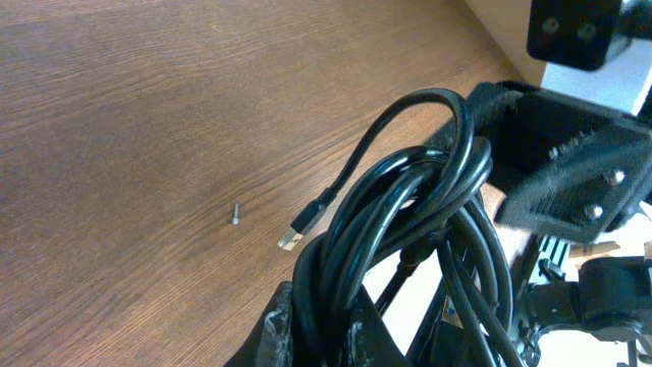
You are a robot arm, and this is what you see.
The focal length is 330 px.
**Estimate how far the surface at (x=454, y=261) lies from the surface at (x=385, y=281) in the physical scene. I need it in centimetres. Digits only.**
28.9

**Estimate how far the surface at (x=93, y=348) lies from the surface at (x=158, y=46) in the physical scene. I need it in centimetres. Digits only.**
30.4

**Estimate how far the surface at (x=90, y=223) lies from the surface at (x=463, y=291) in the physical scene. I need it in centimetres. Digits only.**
29.4

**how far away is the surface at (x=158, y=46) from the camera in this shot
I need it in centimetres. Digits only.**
36.9

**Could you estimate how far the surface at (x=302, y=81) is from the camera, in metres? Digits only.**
0.458

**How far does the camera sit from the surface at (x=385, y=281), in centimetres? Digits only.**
40.2

